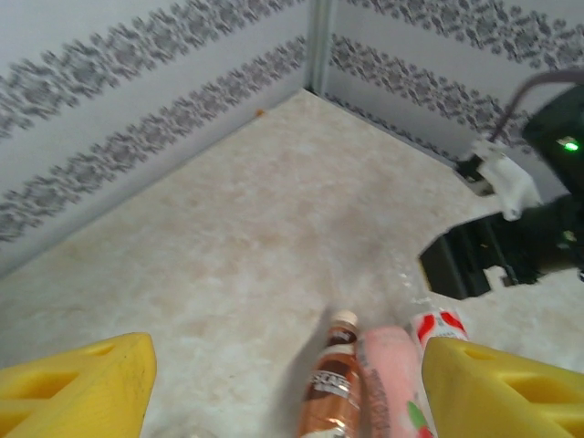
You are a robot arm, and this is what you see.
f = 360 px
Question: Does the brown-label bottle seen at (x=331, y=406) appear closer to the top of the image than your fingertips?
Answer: No.

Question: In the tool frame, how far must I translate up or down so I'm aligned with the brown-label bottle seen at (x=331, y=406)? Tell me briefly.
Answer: The gripper should go 240 mm down.

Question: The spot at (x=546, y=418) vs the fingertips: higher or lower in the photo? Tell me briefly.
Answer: The spot at (x=546, y=418) is lower in the photo.

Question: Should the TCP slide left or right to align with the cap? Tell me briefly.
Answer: Confirmed: right.

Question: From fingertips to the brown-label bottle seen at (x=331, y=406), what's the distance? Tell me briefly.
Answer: I estimate 294 mm.

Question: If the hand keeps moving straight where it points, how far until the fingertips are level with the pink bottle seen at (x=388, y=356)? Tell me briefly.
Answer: I'd say 202 mm.

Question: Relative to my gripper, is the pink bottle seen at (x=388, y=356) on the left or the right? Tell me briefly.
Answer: I'd say right.

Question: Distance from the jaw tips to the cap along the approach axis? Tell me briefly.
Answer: Approx. 272 mm.

